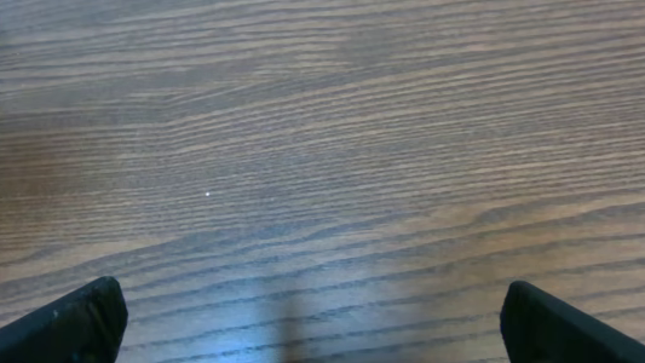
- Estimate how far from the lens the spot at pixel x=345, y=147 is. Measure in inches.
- around 8.5 in
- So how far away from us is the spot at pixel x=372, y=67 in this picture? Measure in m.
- around 0.234 m
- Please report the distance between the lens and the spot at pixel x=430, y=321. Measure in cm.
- around 17.6 cm
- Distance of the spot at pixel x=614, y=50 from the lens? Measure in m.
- around 0.222 m
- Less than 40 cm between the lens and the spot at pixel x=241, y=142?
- yep
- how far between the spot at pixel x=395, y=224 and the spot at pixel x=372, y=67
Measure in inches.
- around 3.8 in
